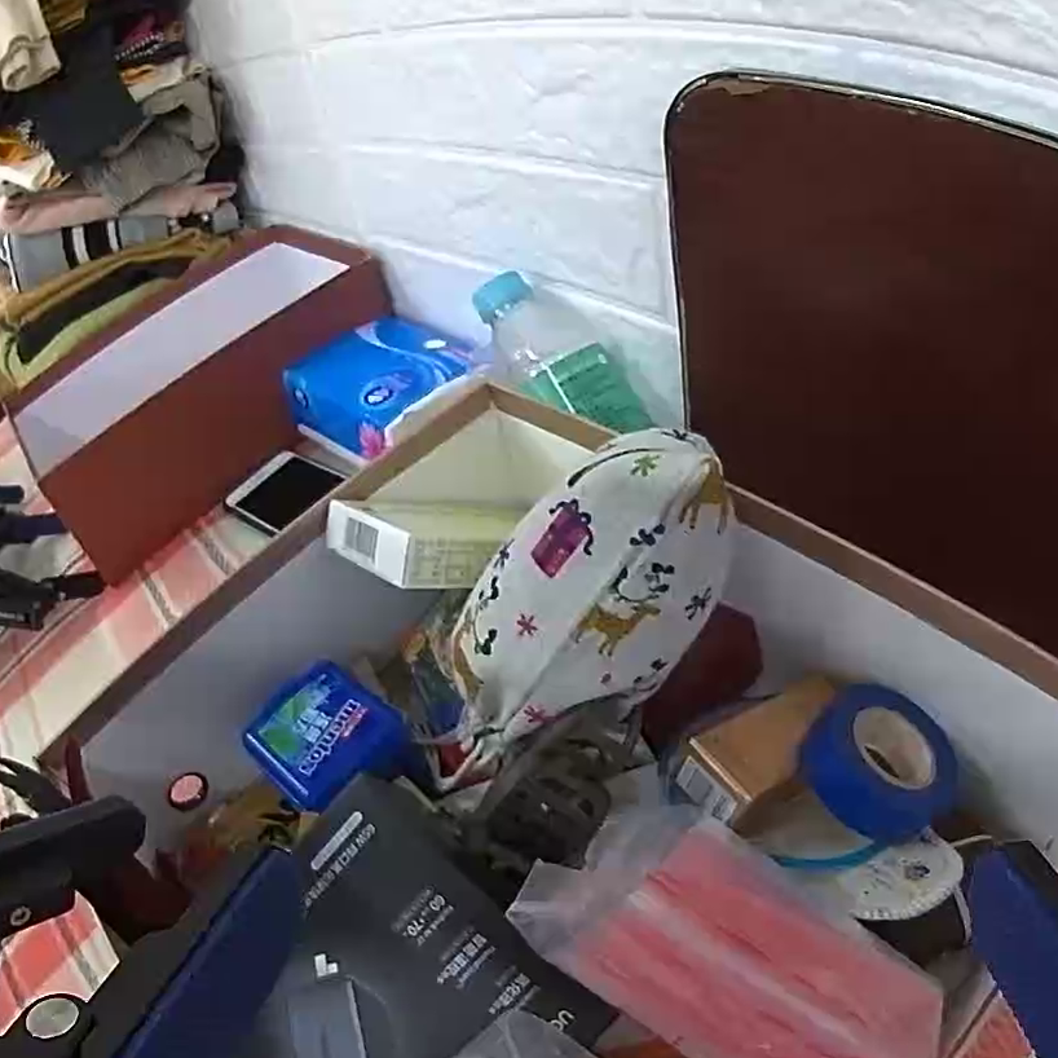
**Which horizontal direction in the frame leads the printed cloth pouch at x=612, y=574 to the tape roll at x=877, y=761?**
Right

**Is the printed cloth pouch at x=612, y=574 down or up from the tape roll at x=877, y=761, going by the image?**
Up

**Would you say the printed cloth pouch at x=612, y=574 is wider than 5 cm?**
Yes

